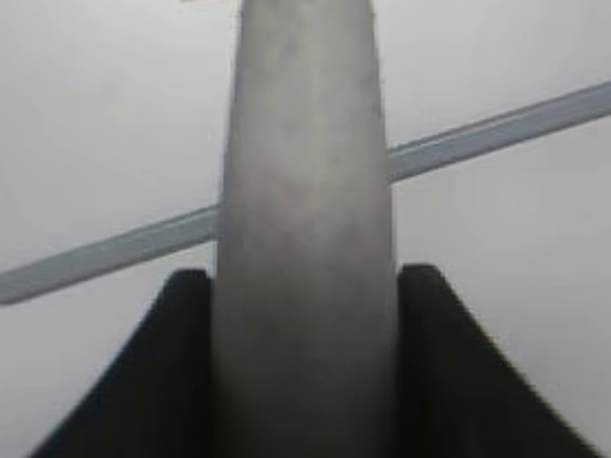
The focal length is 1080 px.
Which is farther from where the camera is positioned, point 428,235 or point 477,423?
point 428,235

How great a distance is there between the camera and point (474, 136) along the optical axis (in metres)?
0.303

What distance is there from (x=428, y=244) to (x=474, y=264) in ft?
0.047

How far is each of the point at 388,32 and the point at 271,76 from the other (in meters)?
0.199

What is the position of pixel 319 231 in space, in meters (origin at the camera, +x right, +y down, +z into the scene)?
(0.001, 0.000, 0.100)

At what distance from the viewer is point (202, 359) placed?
0.100 m

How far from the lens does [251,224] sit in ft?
0.334

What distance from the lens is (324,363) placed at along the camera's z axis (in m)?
0.098

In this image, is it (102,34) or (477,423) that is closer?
(477,423)

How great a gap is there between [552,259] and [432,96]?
0.192ft

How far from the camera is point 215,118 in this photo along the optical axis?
30.3cm

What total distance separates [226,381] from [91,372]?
22.6 centimetres

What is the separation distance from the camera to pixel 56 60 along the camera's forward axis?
30.2 centimetres

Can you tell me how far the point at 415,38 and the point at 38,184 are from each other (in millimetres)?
113

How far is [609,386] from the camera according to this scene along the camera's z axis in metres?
0.316

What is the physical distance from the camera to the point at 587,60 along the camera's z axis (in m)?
0.299

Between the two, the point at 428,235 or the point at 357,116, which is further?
the point at 428,235

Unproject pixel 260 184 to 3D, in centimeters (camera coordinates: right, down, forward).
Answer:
(-0.4, -0.4, 10.3)

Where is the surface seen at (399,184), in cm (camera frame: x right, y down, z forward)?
(2.7, -1.3, 31.1)

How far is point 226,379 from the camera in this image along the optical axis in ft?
0.332

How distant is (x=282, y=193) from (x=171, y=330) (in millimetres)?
16
